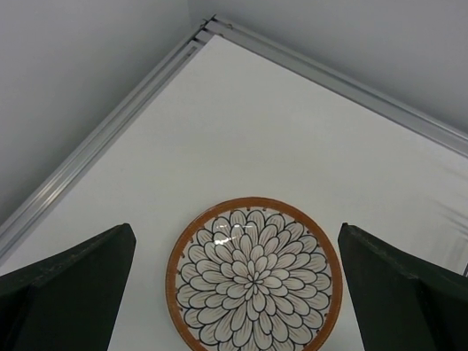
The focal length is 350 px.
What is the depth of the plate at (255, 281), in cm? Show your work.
True size: about 20.3 cm
Edge pixels: (166, 286), (341, 286)
Size in pixels = 341 - 166 = 175 px
Distance = focal length * true size / size in pixels = 350 * 20.3 / 175 = 40.6 cm
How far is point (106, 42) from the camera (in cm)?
57.3
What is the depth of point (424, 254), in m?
0.453
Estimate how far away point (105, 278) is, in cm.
12.0
